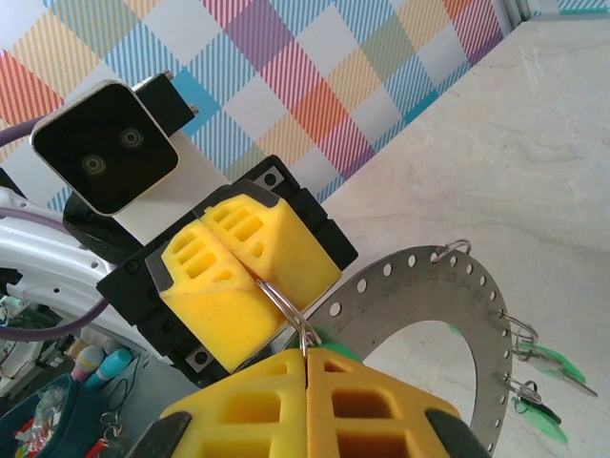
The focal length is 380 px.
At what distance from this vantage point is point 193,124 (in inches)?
25.80

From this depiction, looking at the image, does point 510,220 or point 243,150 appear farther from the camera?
point 243,150

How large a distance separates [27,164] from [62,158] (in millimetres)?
592

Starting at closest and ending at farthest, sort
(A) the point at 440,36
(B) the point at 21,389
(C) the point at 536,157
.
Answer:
(C) the point at 536,157
(A) the point at 440,36
(B) the point at 21,389

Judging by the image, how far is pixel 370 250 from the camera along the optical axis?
1.873 ft

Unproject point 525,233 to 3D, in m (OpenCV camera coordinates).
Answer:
(0.260, 0.003, 0.430)

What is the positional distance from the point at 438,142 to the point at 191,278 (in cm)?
60.2

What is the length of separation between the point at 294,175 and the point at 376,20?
317 millimetres

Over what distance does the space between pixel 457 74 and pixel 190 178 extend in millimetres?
758

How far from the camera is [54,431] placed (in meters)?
0.64

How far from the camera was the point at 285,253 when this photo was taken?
0.11m

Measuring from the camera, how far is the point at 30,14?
52.7 cm

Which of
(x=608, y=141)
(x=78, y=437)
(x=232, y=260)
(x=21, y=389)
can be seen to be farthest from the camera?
(x=21, y=389)

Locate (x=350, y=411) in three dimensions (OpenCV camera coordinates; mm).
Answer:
(10, 35, 73)

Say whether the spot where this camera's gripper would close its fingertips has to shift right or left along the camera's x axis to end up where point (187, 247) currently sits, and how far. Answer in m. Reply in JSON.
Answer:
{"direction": "left", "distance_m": 0.039}

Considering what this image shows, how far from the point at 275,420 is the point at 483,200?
496 millimetres

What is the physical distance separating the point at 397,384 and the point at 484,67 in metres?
0.76

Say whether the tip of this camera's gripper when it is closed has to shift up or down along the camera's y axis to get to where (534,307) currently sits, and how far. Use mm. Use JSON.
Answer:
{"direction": "down", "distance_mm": 43}

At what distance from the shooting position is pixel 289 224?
114 mm

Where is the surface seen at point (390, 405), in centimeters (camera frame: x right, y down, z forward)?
(1.6, 3.2, 6.8)

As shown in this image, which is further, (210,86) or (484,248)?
(210,86)

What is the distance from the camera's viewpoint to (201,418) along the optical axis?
6.2cm

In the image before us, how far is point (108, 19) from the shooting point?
0.55 m

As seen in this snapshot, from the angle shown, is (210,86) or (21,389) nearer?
(210,86)

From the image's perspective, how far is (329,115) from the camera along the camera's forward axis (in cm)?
72.5

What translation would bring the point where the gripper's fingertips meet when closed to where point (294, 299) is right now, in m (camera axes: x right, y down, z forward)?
(-0.003, -0.017, 0.008)

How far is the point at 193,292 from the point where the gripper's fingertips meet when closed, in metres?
0.04
